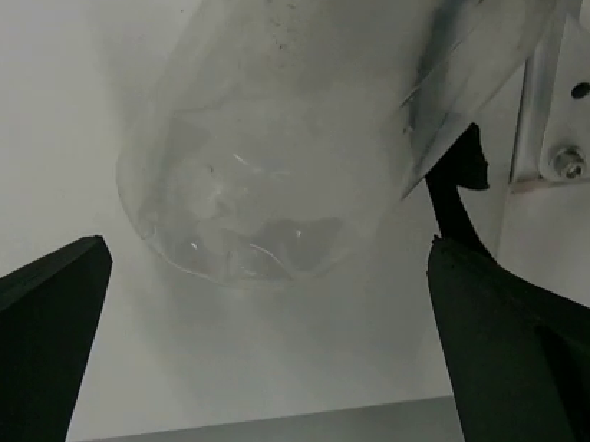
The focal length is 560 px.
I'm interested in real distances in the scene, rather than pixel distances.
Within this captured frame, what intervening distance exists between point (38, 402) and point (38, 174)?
4.77 inches

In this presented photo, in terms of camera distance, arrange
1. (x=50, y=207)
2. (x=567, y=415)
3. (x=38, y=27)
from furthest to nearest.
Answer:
1. (x=50, y=207)
2. (x=38, y=27)
3. (x=567, y=415)

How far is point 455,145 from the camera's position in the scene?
200 mm

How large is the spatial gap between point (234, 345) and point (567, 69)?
0.198m

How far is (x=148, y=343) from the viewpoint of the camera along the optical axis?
0.942 ft

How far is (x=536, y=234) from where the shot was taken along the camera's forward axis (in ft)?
0.799

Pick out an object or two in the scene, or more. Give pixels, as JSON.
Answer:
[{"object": "clear jar", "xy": [312, 96]}]

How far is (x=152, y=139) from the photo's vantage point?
20.1 cm

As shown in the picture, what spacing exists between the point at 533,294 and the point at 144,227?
16.3cm

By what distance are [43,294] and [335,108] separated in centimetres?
10.8

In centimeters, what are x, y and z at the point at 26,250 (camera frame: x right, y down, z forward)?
(-11.4, 1.2, 23.7)

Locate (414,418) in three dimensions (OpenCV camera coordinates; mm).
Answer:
(87, 144, 421)

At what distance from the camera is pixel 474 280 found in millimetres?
117

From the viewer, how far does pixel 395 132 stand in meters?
0.189

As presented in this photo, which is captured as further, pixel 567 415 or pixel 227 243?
pixel 227 243

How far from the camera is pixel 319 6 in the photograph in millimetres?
163

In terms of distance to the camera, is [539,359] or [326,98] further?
[326,98]

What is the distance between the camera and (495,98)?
0.192 m
